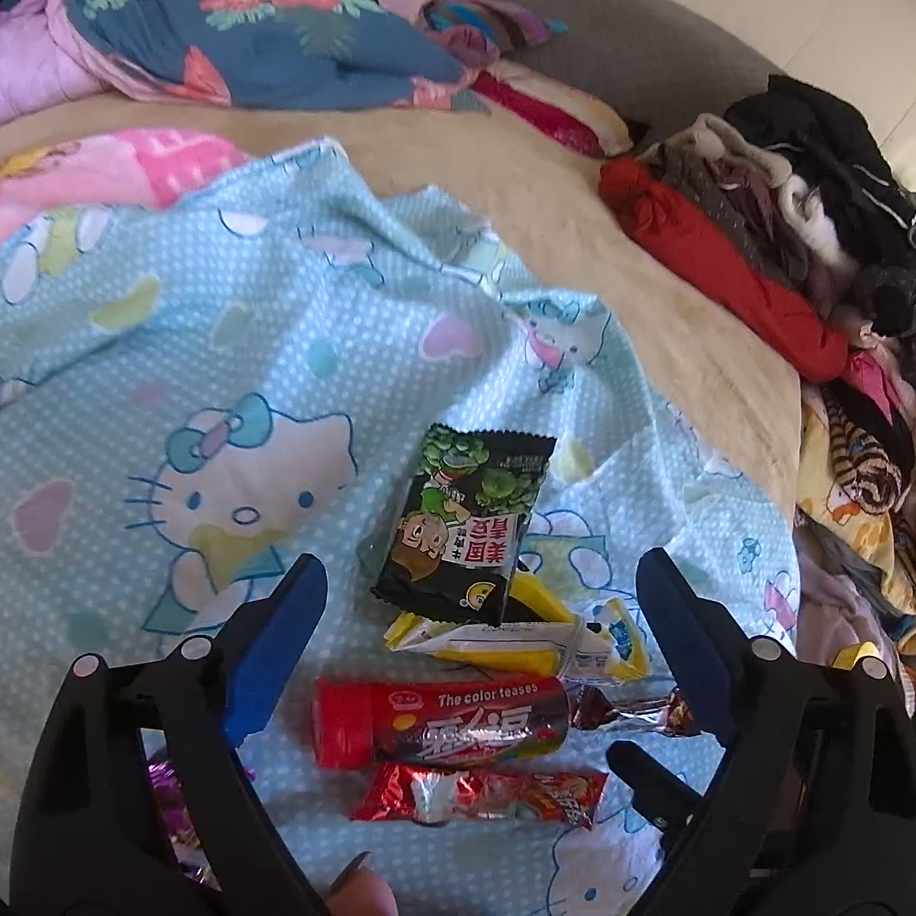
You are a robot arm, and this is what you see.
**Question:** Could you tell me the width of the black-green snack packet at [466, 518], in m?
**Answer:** Just about 0.044 m.

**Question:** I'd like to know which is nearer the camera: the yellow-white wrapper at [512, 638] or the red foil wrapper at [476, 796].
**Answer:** The red foil wrapper is closer.

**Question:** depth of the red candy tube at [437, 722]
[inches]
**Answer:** Roughly 4.8 in from the viewpoint.

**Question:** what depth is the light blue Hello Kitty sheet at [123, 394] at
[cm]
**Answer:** Looks like 14.6 cm.

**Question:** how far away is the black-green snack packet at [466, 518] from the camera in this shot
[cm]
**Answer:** 15.7 cm, roughly.

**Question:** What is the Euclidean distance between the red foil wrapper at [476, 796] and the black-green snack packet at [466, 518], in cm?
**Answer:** Estimated: 10.6 cm.

